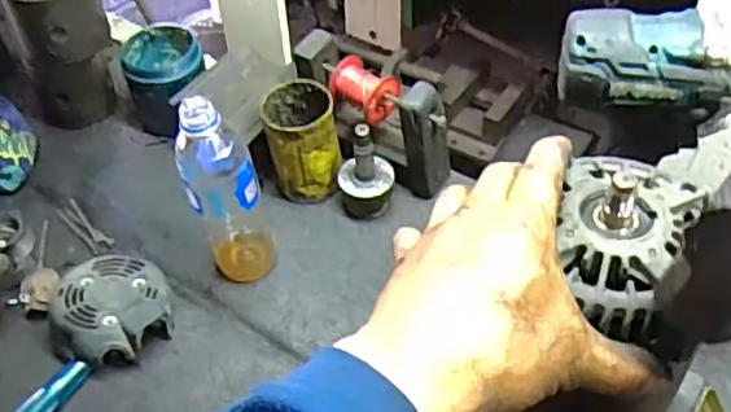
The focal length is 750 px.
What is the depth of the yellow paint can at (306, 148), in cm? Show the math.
Edge pixels: (289, 80), (320, 201)
Real size ≈ 13.4 cm
Size in pixels = √((320 − 289)² + (201 − 80)²) = 125 px
Distance from the camera = focal length × real size / size in pixels = 750 × 13.4 / 125 = 80.4 cm
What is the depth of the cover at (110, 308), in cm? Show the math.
Edge pixels: (48, 309), (172, 308)
Real size ≈ 11.7 cm
Size in pixels = √((172 − 48)² + (309 − 308)²) = 124 px
Distance from the camera = focal length × real size / size in pixels = 750 × 11.7 / 124 = 70.8 cm
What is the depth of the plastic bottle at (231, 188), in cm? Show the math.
Edge pixels: (190, 96), (256, 281)
Real size ≈ 18.1 cm
Size in pixels = √((256 − 190)² + (281 − 96)²) = 196 px
Distance from the camera = focal length × real size / size in pixels = 750 × 18.1 / 196 = 69.3 cm
